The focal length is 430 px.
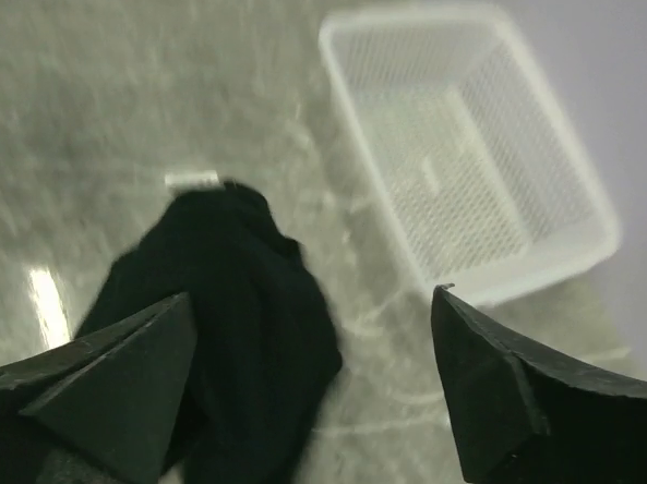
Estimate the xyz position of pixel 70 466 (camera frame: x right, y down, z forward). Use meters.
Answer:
(-0.045, 0.040, 0.075)

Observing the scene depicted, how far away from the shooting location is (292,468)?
40.9 centimetres

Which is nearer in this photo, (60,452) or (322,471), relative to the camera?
(60,452)

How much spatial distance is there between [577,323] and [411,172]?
0.946 ft

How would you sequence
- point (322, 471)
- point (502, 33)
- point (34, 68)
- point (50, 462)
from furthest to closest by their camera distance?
point (502, 33) > point (34, 68) > point (322, 471) > point (50, 462)

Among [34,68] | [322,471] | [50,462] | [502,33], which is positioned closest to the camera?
[50,462]

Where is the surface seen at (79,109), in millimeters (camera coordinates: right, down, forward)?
(-276, -150, 485)

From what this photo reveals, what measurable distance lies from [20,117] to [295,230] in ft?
1.06

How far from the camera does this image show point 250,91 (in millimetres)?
548

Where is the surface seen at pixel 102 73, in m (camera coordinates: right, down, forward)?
(-0.262, -0.199, 0.508)

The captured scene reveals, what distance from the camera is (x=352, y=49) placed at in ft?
1.68

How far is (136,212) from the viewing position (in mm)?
461

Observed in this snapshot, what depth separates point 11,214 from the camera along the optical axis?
1.413ft

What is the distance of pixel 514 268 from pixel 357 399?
268mm

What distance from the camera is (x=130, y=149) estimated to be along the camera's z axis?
0.48m

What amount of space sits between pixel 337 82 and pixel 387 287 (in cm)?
23.4

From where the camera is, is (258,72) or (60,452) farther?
(258,72)

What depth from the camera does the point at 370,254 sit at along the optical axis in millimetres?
508

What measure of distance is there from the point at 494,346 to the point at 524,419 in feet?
0.07

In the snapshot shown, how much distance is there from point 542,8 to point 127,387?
0.61 meters

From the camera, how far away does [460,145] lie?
599 mm

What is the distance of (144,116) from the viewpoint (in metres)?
0.50

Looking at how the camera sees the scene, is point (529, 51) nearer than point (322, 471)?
No
